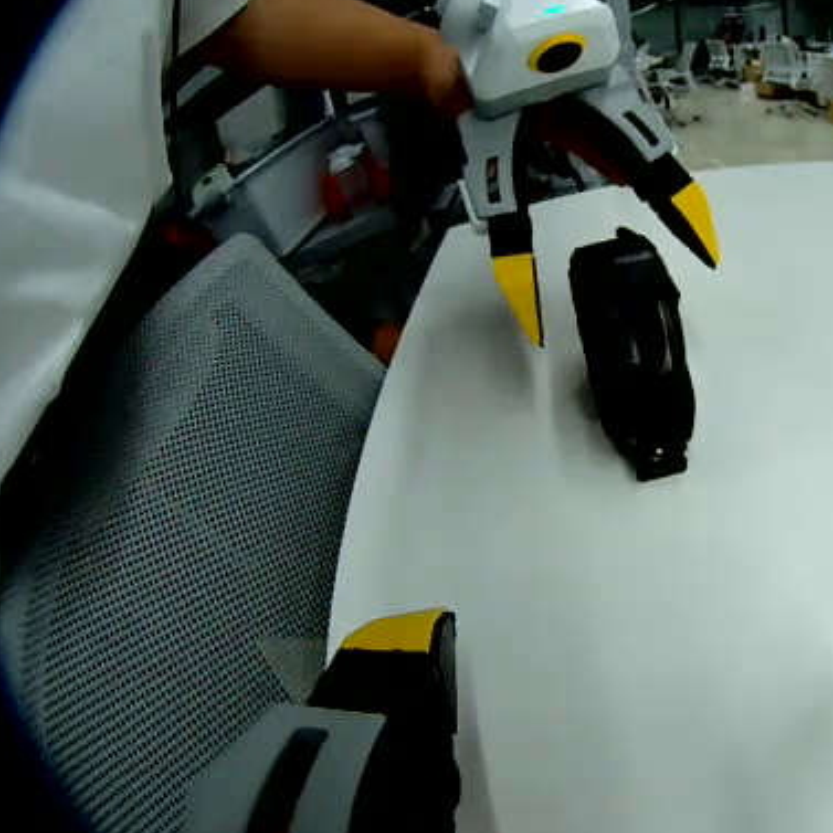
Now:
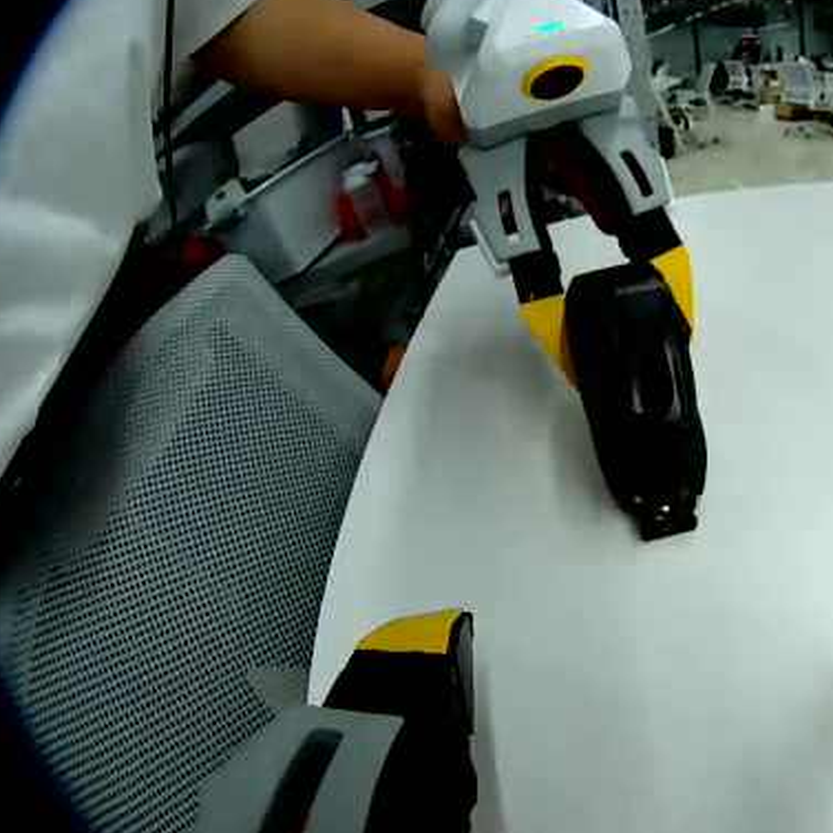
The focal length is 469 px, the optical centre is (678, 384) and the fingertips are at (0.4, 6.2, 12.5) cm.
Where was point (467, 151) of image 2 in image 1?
[465, 121]
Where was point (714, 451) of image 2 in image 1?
[702, 402]
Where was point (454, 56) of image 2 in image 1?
[465, 36]
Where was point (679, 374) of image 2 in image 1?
[671, 331]
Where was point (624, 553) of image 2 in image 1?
[620, 496]
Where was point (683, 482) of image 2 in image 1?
[675, 429]
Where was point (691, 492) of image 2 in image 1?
[681, 437]
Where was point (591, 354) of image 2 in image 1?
[593, 313]
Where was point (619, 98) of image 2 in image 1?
[610, 71]
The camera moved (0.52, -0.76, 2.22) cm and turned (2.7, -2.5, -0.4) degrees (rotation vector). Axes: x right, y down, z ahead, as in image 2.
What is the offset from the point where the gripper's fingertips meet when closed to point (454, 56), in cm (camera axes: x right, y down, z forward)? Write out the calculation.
Same point in image 1: (465, 36)
Lens distortion: large, but it has little effect on this depth
Corrected for the turn = (465, 36) rotated by (-2.7, 2.5, 0.4) degrees = (498, 74)
Parallax in x = 498 - 454 = 44 px
Pixels from centre = 498 - 678 = -180 px
Depth = (focal length * move right - pixels from centre * move ahead) / parallax = (469 * 0.52 - (-180) * 2.22) / 44 = (243.88 - (-399.6)) / 44 = 643.48 / 44 = 14.6 cm
Right of the camera ≈ -9.6 cm
Down from the camera ≈ -14.0 cm
From the fingertips = (right, down, depth) - fingertips = (-9.6, -14.0, 14.6) - (0.4, 6.2, 12.5) = (-10.0, -20.2, 2.1) cm
Between the fingers? no
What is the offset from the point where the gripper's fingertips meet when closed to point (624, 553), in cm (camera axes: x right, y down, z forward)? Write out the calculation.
Same point in image 1: (620, 496)
Lens distortion: too large to triangulate
Estimated depth ≈ 18.0 cm
Right of the camera ≈ -2.2 cm
Down from the camera ≈ 6.8 cm
From the fingertips = (right, down, depth) - fingertips = (-2.2, 6.8, 18.0) - (0.4, 6.2, 12.5) = (-2.6, 0.6, 5.5) cm
Between the fingers? no
